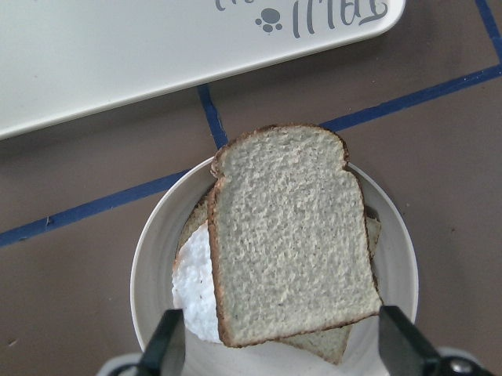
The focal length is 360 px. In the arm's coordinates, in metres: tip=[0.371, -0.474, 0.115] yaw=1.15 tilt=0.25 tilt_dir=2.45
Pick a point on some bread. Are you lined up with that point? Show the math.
Bread: pixel (288, 236)
Where the gripper would land: (264, 294)
Error right in the picture ≈ 0.016 m
Error up in the picture ≈ 0.036 m
Picture right, in the arm's axes = (cos(yaw), sin(yaw)) = (cos(1.15), sin(1.15)) = (0.408, 0.913)
Picture up, in the arm's axes = (-sin(yaw), cos(yaw)) = (-0.913, 0.408)
Move = error right × picture right + error up × picture up = 0.016 × (0.408, 0.913) + 0.036 × (-0.913, 0.408) = (-0.026, 0.029) m
Target = tip + move = (0.371, -0.474) + (-0.026, 0.029) = (0.345, -0.445) m
Distance to move = √((-0.026)² + 0.029²) = 0.039 m
Lined up (within 0.02 m)? 0.039 ≥ 0.02, so no
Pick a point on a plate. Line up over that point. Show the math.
Plate: pixel (271, 358)
Where the gripper would land: (264, 294)
Error right in the picture ≈ 0.008 m
Error up in the picture ≈ -0.055 m
Picture right, in the arm's axes = (cos(yaw), sin(yaw)) = (cos(1.15), sin(1.15)) = (0.408, 0.913)
Picture up, in the arm's axes = (-sin(yaw), cos(yaw)) = (-0.913, 0.408)
Move = error right × picture right + error up × picture up = 0.008 × (0.408, 0.913) + (-0.055) × (-0.913, 0.408) = (0.053, -0.015) m
Target = tip + move = (0.371, -0.474) + (0.053, -0.015) = (0.424, -0.489) m
Distance to move = √(0.053² + (-0.015)²) = 0.055 m
Lined up already (within 0.02 m)? 0.055 ≥ 0.02, so no
